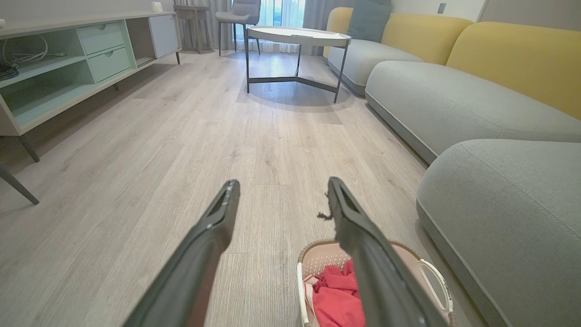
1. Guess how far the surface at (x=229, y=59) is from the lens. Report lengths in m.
2.829
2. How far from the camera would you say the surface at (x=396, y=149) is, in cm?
120.0
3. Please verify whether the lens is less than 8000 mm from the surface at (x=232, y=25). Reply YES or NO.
YES
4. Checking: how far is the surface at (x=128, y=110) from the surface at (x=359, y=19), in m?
2.645
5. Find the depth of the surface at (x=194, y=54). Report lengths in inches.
113.5
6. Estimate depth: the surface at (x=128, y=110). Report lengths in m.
1.381
